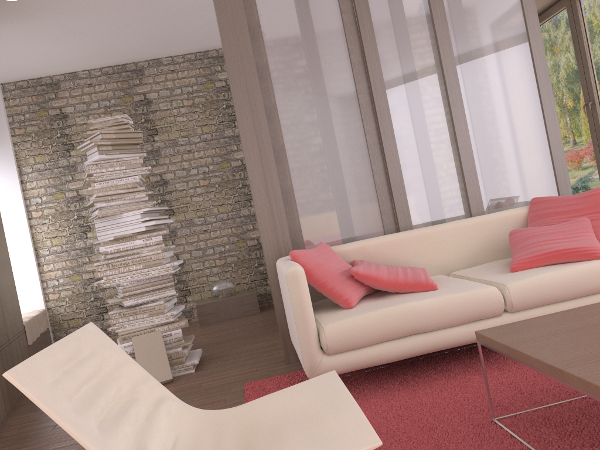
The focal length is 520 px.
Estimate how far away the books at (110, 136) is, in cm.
418.5
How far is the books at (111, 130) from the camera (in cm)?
419.9
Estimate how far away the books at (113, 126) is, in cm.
419.8
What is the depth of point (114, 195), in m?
4.157
